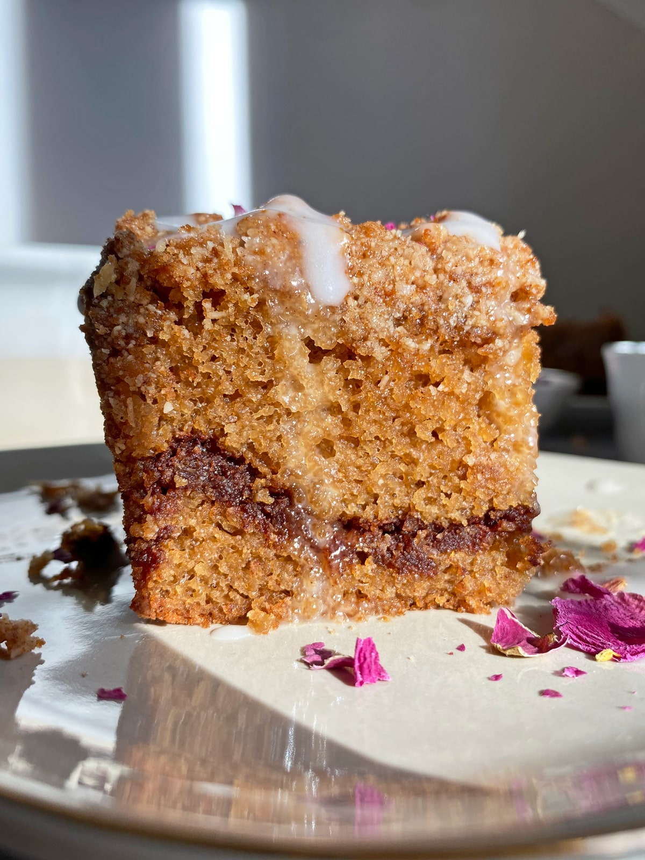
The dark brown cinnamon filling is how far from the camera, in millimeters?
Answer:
174
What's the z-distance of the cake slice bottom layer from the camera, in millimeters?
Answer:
174
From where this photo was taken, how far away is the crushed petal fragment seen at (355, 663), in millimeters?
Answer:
156
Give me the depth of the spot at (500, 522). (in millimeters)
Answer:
176
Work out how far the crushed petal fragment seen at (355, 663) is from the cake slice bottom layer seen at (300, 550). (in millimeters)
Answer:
24
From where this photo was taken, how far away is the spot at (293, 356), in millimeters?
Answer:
167
